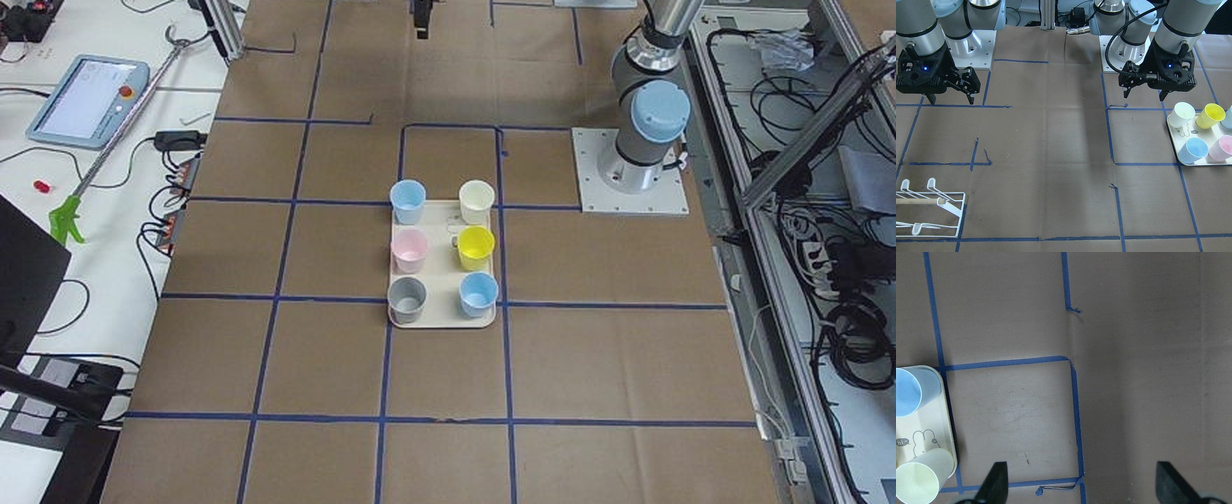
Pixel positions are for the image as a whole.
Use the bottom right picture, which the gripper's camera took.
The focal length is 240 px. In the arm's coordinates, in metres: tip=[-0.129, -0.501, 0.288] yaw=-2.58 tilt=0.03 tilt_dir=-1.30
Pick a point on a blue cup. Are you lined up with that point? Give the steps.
Blue cup: at (906, 396)
Where the gripper would land: (1072, 396)
Error right in the picture ≈ -0.291 m
Error up in the picture ≈ 0.012 m
Picture right, in the arm's axes = (cos(yaw), sin(yaw)) = (cos(-2.58), sin(-2.58)) = (-0.846, -0.533)
Picture up, in the arm's axes = (-sin(yaw), cos(yaw)) = (0.533, -0.846)
Move = error right · picture right + error up · picture up = -0.291 · (-0.846, -0.533) + 0.012 · (0.533, -0.846) = (0.253, 0.145) m
Target = tip + move = (-0.129, -0.501) + (0.253, 0.145) = (0.124, -0.356) m
Length of the move = √(0.253² + 0.145²) = 0.292 m
Lined up (within 0.02 m)? 0.292 ≥ 0.02, so no
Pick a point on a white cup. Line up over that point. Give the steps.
White cup: at (921, 480)
Where the gripper would land: (1072, 396)
Error right in the picture ≈ -0.279 m
Error up in the picture ≈ -0.146 m
Picture right, in the arm's axes = (cos(yaw), sin(yaw)) = (cos(-2.58), sin(-2.58)) = (-0.846, -0.533)
Picture up, in the arm's axes = (-sin(yaw), cos(yaw)) = (0.533, -0.846)
Move = error right · picture right + error up · picture up = -0.279 · (-0.846, -0.533) + (-0.146) · (0.533, -0.846) = (0.158, 0.272) m
Target = tip + move = (-0.129, -0.501) + (0.158, 0.272) = (0.029, -0.229) m
Length of the move = √(0.158² + 0.272²) = 0.315 m
Lined up before the move (within 0.02 m)? 0.315 ≥ 0.02, so no
